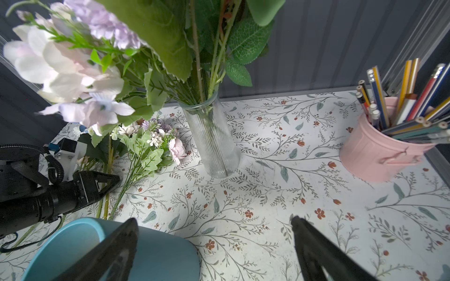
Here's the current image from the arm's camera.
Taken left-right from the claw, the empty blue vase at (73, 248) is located 14.0 cm left.
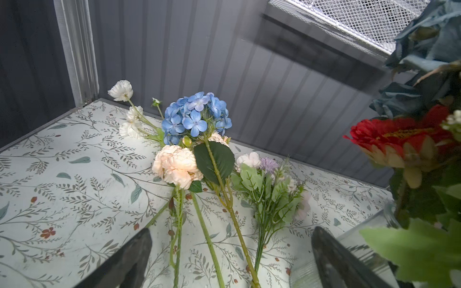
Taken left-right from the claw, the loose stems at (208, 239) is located 3.8 cm left.
